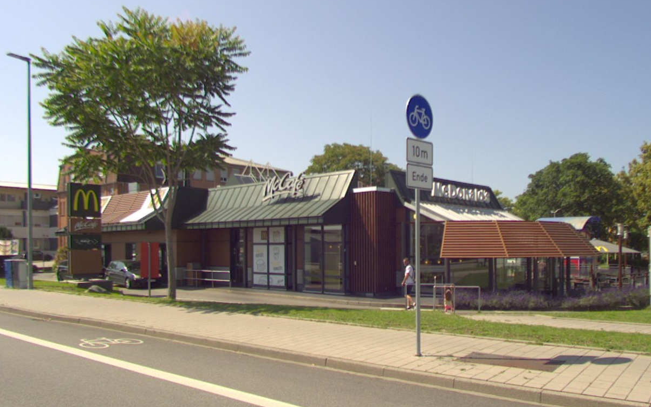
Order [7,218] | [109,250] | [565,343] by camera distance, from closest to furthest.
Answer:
[565,343] → [109,250] → [7,218]

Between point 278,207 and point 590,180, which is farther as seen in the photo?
point 590,180

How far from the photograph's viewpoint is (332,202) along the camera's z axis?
2310 cm

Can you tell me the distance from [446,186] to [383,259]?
5.05 m

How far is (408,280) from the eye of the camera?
18.6m

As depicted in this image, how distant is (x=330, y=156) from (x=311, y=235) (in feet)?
138

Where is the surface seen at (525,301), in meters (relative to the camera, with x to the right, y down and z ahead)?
(7.34, 3.46, 19.33)

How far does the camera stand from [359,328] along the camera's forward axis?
982cm

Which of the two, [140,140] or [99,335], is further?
[140,140]

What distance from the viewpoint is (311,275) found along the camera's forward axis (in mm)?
25176

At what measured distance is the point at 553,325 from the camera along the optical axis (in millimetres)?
10195

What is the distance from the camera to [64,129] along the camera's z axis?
1653 cm

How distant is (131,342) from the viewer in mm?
9899

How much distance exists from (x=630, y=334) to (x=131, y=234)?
30.2 m

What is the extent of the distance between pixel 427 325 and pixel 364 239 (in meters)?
13.2

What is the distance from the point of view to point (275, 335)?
9448 mm

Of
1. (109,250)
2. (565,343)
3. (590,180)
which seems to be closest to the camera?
(565,343)

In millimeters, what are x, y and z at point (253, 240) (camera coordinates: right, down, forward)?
(-3599, 1858, 27468)

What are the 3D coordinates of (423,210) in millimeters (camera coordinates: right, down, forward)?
(4132, 295, 22524)

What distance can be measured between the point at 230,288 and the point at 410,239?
945 cm

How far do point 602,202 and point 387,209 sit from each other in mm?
30446

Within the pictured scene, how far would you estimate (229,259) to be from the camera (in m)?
29.6

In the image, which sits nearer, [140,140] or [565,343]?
[565,343]
